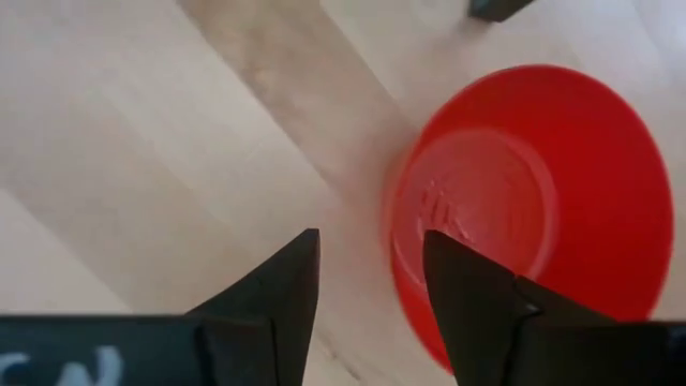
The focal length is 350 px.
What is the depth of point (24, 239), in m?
0.13
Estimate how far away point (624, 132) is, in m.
0.14
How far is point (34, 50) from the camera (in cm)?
12.9
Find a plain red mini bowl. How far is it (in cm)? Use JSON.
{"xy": [532, 176], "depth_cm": 16.7}
